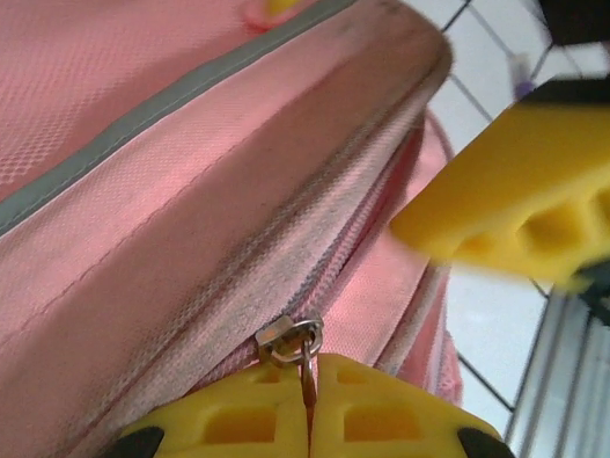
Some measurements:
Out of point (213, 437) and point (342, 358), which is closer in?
point (213, 437)
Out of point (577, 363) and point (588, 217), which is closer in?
point (588, 217)
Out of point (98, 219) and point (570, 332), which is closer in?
point (98, 219)
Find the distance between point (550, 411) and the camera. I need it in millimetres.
318
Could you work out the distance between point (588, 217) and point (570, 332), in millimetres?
322
